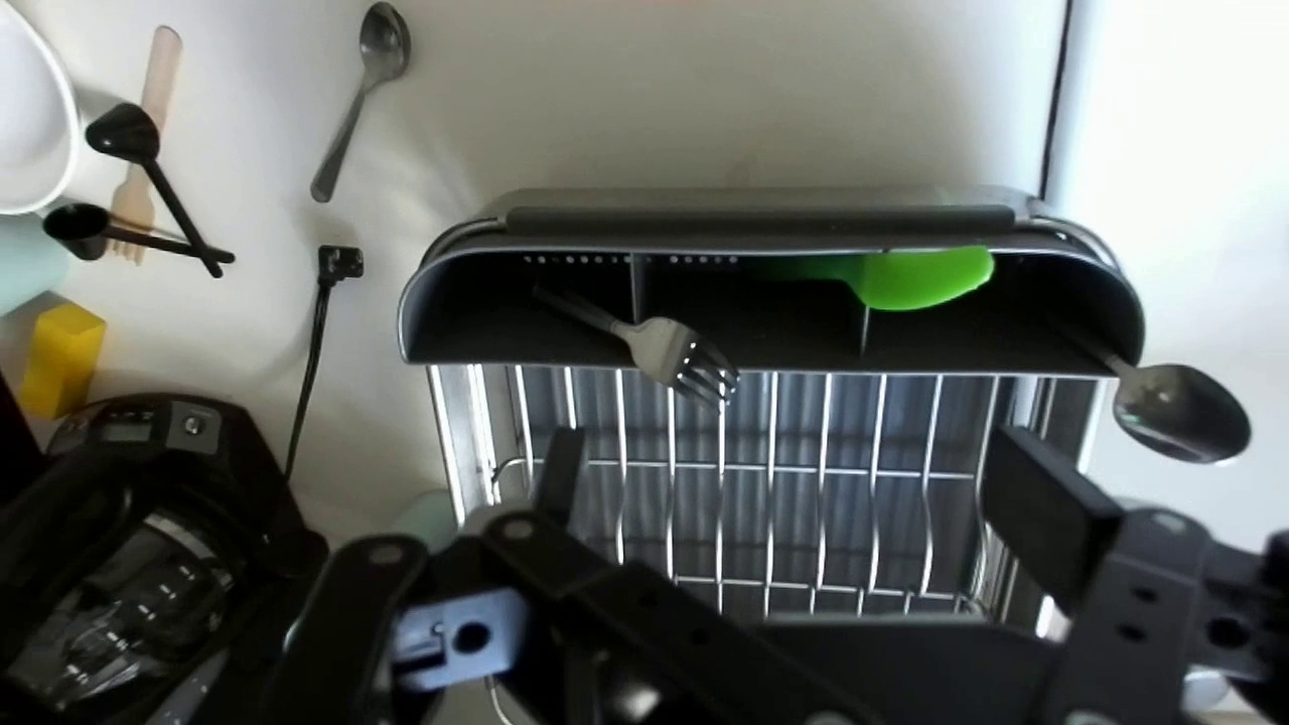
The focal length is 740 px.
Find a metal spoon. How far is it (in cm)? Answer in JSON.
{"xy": [1180, 411], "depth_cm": 27.5}
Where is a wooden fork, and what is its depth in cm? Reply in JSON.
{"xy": [151, 97], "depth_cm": 44.9}
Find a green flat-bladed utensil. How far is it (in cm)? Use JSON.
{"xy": [926, 278], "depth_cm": 29.4}
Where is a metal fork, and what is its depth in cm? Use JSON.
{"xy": [667, 347], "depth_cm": 30.8}
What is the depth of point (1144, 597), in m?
0.091
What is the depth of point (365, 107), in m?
0.437
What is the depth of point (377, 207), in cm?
46.3
